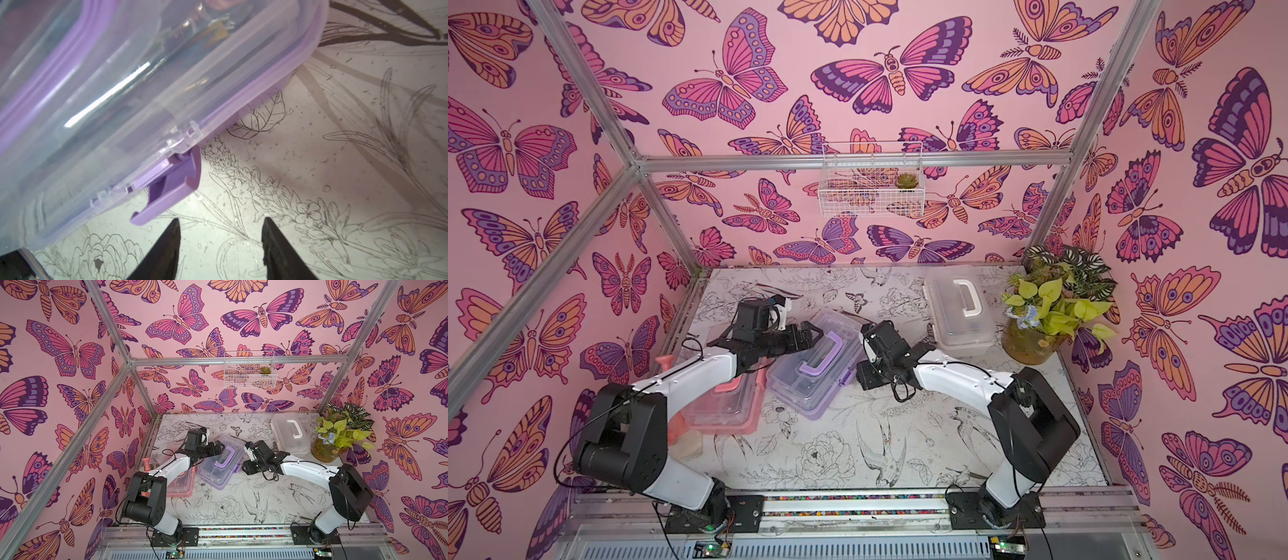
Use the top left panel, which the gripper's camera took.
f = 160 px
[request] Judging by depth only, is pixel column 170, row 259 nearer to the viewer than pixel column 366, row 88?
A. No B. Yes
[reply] B.
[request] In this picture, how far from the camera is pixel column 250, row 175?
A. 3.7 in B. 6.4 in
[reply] B.
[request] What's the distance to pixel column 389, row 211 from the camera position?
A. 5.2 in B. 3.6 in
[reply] A.
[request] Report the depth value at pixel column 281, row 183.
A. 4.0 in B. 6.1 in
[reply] B.
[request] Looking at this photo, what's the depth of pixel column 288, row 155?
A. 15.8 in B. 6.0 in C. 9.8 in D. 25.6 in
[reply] B.
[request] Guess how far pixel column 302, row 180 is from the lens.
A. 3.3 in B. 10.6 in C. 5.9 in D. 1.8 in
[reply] C.
